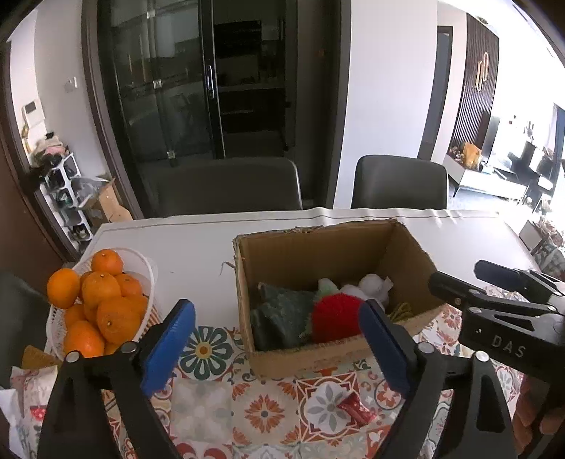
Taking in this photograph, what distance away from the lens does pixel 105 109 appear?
96.1 centimetres

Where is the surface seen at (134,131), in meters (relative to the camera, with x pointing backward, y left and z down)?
(-1.174, 0.990, -0.677)

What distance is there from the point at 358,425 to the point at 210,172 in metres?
0.591

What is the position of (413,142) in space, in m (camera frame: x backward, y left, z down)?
(-1.277, -0.903, -0.607)

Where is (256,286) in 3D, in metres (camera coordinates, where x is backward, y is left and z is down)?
(-0.343, 0.041, 0.090)

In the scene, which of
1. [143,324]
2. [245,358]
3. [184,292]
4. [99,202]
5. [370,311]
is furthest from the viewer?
[99,202]

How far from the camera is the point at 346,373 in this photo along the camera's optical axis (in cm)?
27.4

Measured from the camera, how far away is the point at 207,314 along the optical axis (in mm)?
348

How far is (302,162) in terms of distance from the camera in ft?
5.287

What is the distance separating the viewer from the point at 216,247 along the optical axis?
0.465 meters

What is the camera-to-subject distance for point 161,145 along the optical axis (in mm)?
1279

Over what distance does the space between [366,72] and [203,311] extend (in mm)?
1347

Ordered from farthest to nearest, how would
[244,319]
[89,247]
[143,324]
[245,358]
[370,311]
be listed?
[89,247], [245,358], [143,324], [244,319], [370,311]

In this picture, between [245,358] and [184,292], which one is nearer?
[245,358]

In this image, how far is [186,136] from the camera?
4.160 ft

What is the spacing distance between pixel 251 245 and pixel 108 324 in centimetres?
22.5

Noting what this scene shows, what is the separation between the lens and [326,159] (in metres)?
1.467

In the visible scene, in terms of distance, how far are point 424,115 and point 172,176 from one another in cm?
150.2

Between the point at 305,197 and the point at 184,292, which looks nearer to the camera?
the point at 184,292

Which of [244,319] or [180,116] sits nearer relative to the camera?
[244,319]

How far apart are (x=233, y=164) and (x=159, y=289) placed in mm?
331

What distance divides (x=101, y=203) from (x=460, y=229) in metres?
1.899

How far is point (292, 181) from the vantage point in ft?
1.768
